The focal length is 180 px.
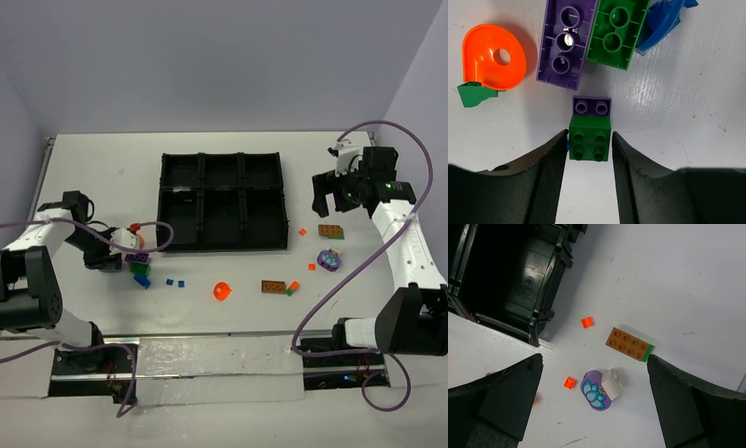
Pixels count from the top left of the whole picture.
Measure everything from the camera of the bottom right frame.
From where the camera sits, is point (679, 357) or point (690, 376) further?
point (679, 357)

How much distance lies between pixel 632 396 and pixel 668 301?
17.8 cm

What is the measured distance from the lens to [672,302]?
0.308m

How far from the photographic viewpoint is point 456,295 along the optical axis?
0.797 feet

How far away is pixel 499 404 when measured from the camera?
0.088 m

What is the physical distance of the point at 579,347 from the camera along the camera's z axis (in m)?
0.324

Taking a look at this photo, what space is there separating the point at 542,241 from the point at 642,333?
0.229m

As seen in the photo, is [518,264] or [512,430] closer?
[512,430]

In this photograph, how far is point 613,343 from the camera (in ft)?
0.958

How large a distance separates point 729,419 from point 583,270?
29.5cm

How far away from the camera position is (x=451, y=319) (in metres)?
0.328

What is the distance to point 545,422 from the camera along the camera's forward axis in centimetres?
34.3

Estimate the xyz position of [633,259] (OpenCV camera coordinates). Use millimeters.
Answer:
(54, -125, 302)

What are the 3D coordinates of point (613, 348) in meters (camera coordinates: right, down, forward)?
(0.020, 0.021, 0.294)

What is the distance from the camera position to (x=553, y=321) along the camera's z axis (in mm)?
320

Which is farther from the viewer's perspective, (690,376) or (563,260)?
(563,260)
